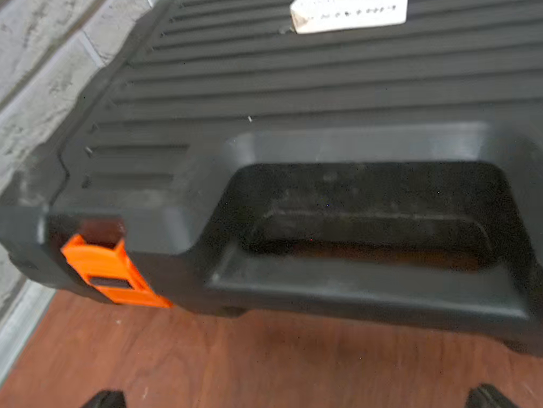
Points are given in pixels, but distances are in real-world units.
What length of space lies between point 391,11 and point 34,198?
0.635ft

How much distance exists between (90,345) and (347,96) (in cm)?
18.8

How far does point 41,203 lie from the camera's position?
175 mm

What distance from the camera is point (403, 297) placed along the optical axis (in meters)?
0.12

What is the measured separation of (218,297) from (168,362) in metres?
0.06

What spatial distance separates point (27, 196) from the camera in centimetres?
18.2

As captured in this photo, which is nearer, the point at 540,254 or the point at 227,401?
the point at 540,254

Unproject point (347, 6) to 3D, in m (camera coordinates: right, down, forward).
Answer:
(0.042, -0.101, 0.189)

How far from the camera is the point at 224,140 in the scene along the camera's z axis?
6.37 inches

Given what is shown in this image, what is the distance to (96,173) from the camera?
17.7 centimetres

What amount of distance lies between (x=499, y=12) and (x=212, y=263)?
0.17 m

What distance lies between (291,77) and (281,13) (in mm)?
64

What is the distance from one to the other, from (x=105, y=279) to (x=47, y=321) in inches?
3.57

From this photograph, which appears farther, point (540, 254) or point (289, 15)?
point (289, 15)

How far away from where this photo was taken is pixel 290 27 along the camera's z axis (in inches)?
7.84

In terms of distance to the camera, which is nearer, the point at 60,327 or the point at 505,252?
the point at 505,252

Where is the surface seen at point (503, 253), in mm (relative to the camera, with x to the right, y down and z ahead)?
(83, 16, 123)

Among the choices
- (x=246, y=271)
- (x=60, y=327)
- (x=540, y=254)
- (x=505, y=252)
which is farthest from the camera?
(x=60, y=327)

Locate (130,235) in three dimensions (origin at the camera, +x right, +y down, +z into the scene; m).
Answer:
(-0.056, 0.012, 0.151)

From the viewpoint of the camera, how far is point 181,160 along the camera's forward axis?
0.539 ft

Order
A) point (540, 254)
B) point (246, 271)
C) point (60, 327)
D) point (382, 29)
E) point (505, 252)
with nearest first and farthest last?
point (540, 254) → point (505, 252) → point (246, 271) → point (382, 29) → point (60, 327)

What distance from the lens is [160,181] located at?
16.1 centimetres

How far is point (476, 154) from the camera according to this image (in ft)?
0.40
